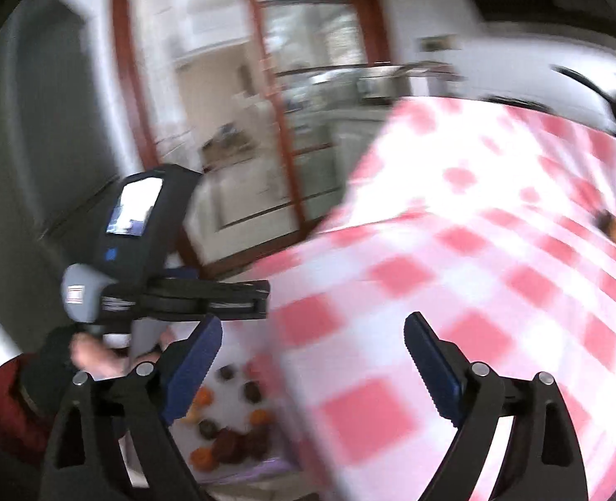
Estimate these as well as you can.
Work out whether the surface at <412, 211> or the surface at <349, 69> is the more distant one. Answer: the surface at <349, 69>
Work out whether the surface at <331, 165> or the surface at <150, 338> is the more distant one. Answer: the surface at <331, 165>
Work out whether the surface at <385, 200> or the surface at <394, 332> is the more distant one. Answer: the surface at <385, 200>
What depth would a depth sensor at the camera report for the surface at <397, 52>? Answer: 117.6 centimetres
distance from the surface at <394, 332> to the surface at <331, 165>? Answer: 153.3 centimetres
